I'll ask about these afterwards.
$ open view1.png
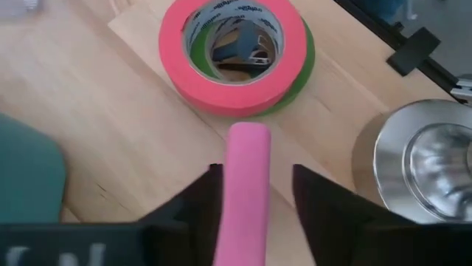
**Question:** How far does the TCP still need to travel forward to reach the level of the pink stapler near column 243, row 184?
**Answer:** 2.3 centimeters

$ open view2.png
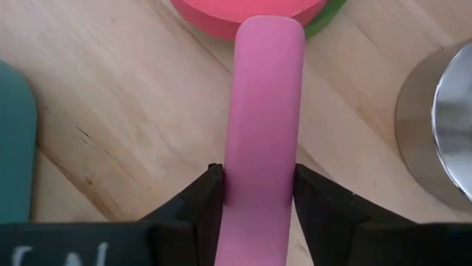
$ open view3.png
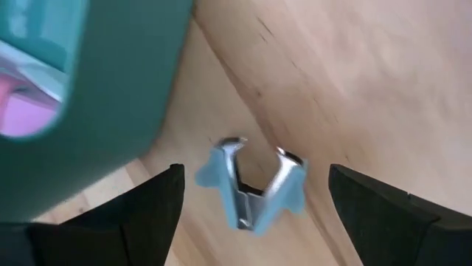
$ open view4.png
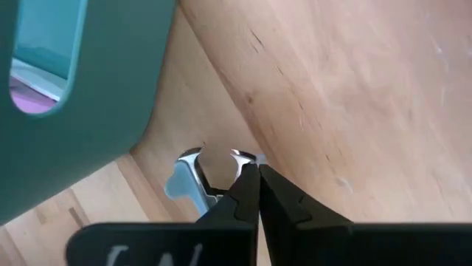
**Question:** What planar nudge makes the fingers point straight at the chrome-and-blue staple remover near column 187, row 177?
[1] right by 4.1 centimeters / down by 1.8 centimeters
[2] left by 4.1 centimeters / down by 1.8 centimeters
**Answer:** 2

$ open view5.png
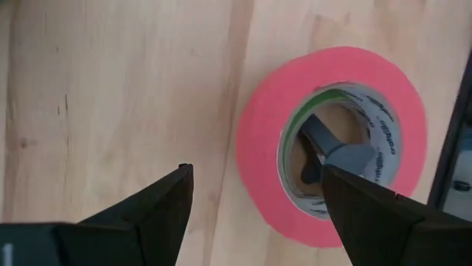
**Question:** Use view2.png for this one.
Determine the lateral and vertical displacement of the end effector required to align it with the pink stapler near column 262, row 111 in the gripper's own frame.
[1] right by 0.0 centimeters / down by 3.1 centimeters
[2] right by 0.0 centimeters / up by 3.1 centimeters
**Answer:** 2

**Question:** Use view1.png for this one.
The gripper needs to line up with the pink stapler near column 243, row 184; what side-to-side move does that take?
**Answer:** left by 0.7 centimeters

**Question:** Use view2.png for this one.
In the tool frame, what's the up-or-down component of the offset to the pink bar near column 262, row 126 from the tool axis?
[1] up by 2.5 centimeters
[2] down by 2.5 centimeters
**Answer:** 1

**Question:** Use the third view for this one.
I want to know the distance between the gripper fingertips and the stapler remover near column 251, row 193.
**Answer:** 1.9 centimeters

